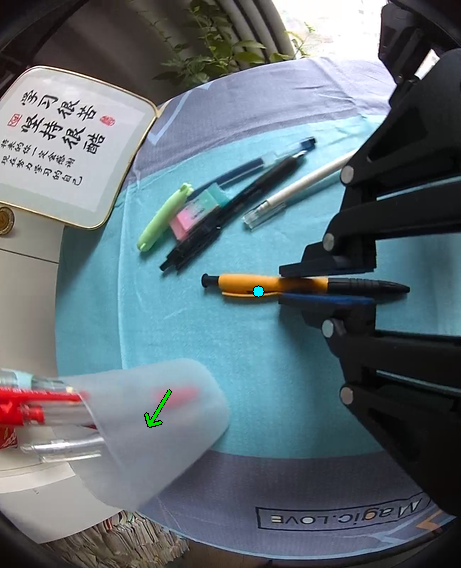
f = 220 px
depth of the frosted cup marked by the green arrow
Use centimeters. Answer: 7.2 cm
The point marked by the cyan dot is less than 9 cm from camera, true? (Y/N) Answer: N
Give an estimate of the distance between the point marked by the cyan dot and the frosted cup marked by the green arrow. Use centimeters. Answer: 9.7 cm
